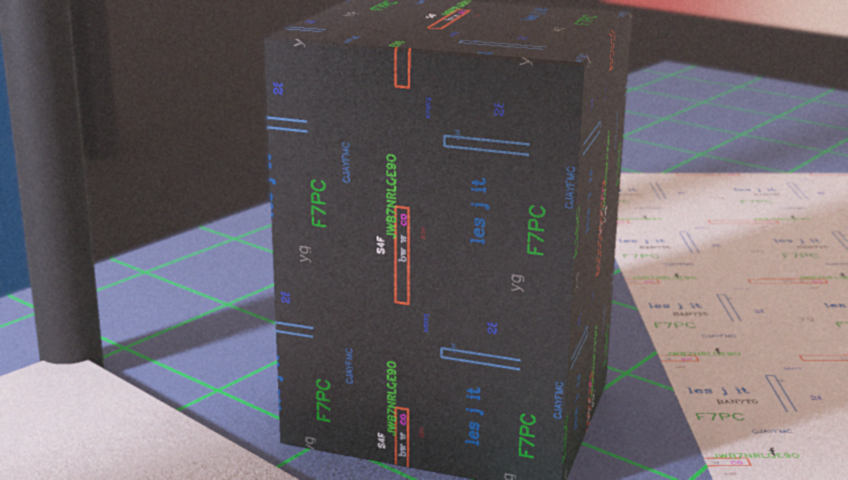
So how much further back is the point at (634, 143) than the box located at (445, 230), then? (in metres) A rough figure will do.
0.33
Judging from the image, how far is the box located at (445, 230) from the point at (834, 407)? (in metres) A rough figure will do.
0.15
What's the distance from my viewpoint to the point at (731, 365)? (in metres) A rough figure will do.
0.41
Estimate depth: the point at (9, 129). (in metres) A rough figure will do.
1.78
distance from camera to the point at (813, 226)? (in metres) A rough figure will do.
0.54
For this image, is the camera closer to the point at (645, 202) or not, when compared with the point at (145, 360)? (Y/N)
N.
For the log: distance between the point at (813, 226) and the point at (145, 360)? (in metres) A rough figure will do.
0.29
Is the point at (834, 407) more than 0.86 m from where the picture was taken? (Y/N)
N.
